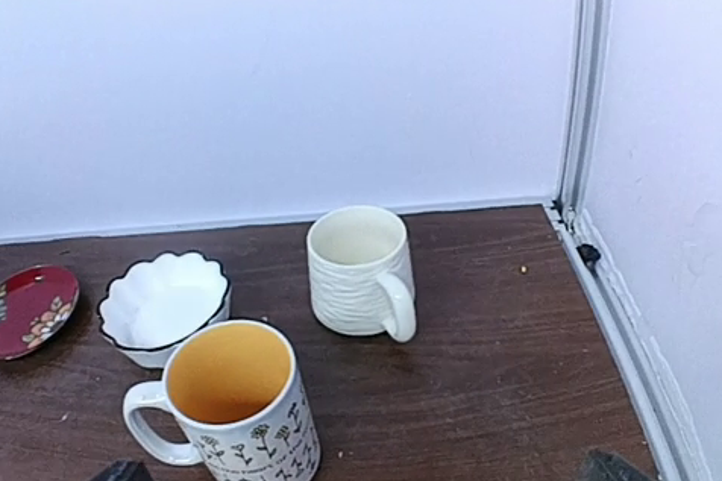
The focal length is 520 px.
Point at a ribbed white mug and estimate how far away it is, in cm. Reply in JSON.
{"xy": [361, 279], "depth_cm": 43.7}
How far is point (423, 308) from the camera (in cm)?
49.9
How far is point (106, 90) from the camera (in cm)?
56.4
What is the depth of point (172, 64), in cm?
55.0
